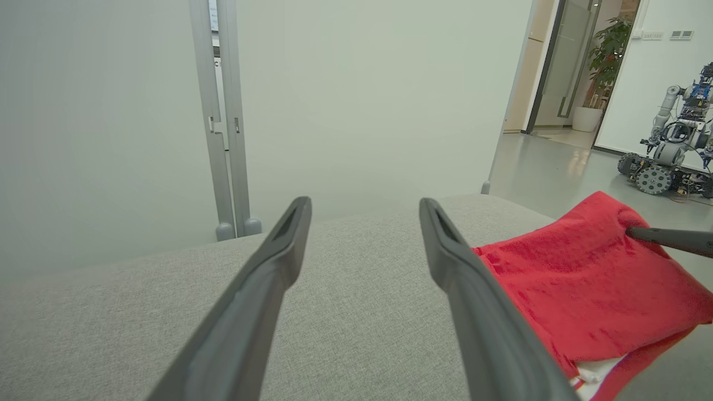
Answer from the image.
Estimate how far from the lens the point at x=312, y=341 is. [millimetres]

About 250 mm.

What is the distance between the camera and the point at x=101, y=164, in millimetres?

About 533 mm.

What is the range offset of the point at x=643, y=313 behind the point at x=499, y=333, in millimetres?

About 197 mm.

What depth would a depth sensor at the camera report for the point at x=224, y=48, in millimetres?

About 572 mm.

Estimate the camera's range to the point at x=400, y=263. [millimetres]

About 371 mm.

